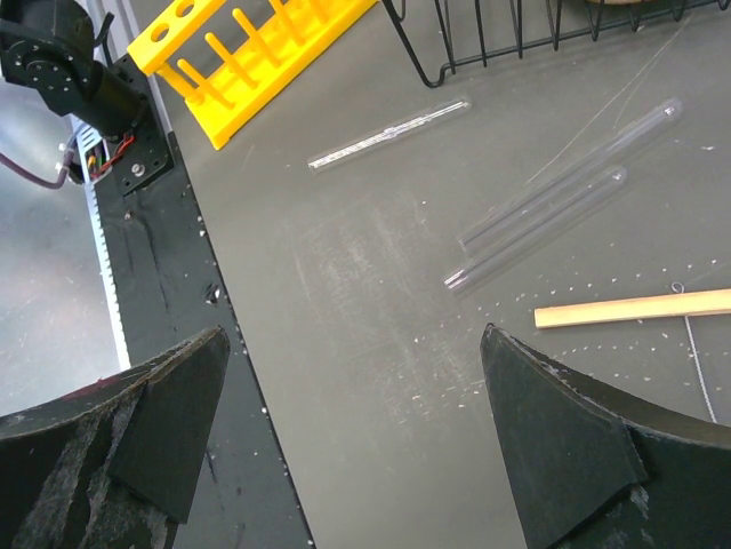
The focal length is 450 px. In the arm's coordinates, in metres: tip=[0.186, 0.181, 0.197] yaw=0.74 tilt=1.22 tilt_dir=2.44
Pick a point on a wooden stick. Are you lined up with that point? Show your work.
Wooden stick: at (714, 302)
Going straight down, the gripper lands at: (443, 387)
Gap right in the picture ~ 0.166 m
Gap up in the picture ~ 0.042 m
Picture right, in the arm's axes = (cos(yaw), sin(yaw)) = (cos(0.74), sin(0.74)) = (0.738, 0.674)
Picture up, in the arm's axes = (-sin(yaw), cos(yaw)) = (-0.674, 0.738)
Move = gap right * picture right + gap up * picture up = 0.166 * (0.738, 0.674) + 0.042 * (-0.674, 0.738) = (0.094, 0.143) m
Target = tip + move = (0.186, 0.181) + (0.094, 0.143) = (0.280, 0.324) m
Distance to move = sqrt(0.094**2 + 0.143**2) = 0.171 m
Lined up (within 0.02 m)? 0.171 >= 0.02, so no
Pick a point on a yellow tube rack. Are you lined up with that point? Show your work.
Yellow tube rack: at (224, 100)
Going straight down, the gripper lands at: (443, 387)
Gap right in the picture ~ -0.200 m
Gap up in the picture ~ 0.281 m
Picture right, in the arm's axes = (cos(yaw), sin(yaw)) = (cos(0.74), sin(0.74)) = (0.738, 0.674)
Picture up, in the arm's axes = (-sin(yaw), cos(yaw)) = (-0.674, 0.738)
Move = gap right * picture right + gap up * picture up = -0.200 * (0.738, 0.674) + 0.281 * (-0.674, 0.738) = (-0.337, 0.073) m
Target = tip + move = (0.186, 0.181) + (-0.337, 0.073) = (-0.151, 0.254) m
Distance to move = sqrt((-0.337)**2 + 0.073**2) = 0.345 m
Lined up (within 0.02 m)? 0.345 >= 0.02, so no
